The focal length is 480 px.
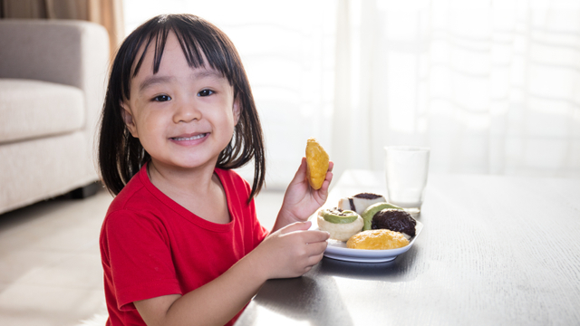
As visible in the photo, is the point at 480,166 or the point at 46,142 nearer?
the point at 46,142

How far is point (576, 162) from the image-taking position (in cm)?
233

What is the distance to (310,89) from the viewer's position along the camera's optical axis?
2.51 metres

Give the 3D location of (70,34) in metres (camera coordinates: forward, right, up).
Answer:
(2.10, -0.97, 0.56)

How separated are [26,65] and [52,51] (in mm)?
136

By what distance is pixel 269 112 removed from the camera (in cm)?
258

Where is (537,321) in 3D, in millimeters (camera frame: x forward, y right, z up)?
(382, 198, -127)

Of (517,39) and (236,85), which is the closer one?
(236,85)

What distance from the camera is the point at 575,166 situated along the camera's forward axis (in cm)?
234

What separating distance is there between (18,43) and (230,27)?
1.01 meters

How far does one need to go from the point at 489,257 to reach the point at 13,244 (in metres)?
1.53

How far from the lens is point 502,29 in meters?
2.31

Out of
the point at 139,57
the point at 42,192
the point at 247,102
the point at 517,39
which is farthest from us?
the point at 517,39

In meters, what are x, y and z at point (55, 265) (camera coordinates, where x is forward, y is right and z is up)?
(1.40, -0.69, -0.30)

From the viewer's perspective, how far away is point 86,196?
224cm

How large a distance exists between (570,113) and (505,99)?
12.3 inches

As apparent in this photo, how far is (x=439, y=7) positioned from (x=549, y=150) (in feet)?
2.94

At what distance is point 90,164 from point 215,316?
1867 millimetres

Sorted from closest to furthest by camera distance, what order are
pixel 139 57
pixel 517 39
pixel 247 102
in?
pixel 139 57 → pixel 247 102 → pixel 517 39

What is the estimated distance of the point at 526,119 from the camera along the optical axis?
236 centimetres

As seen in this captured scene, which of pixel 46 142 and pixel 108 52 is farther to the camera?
pixel 108 52

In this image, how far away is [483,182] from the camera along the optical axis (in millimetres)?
1012

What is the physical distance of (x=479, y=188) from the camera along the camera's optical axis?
0.95 m
